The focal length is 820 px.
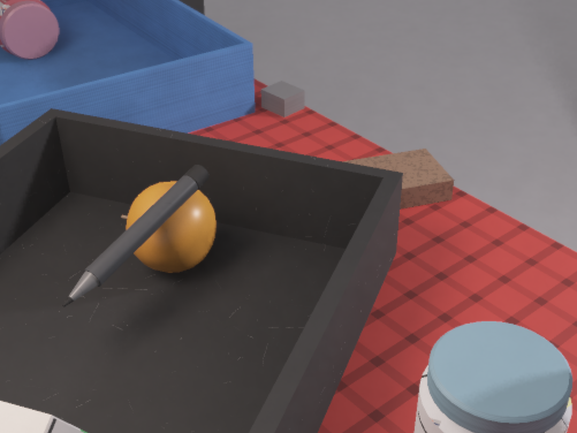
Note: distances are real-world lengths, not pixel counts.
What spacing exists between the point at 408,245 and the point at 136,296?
0.713ft

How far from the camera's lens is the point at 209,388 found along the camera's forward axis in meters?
0.525

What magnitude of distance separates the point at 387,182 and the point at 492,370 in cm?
23.4

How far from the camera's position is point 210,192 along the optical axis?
66.7cm

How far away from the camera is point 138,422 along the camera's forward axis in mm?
503

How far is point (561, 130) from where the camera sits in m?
2.533

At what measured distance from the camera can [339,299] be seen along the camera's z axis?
48.4 centimetres

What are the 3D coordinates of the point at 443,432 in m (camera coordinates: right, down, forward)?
(0.073, 0.102, 0.379)

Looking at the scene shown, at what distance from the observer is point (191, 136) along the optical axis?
65.4 cm

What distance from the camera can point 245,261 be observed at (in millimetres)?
636

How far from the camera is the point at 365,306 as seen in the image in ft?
1.860

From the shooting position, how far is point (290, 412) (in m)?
0.424

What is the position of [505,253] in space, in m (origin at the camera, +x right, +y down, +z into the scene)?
(0.174, 0.030, 0.646)

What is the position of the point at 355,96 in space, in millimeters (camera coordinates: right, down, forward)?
(225, -403, 2738)
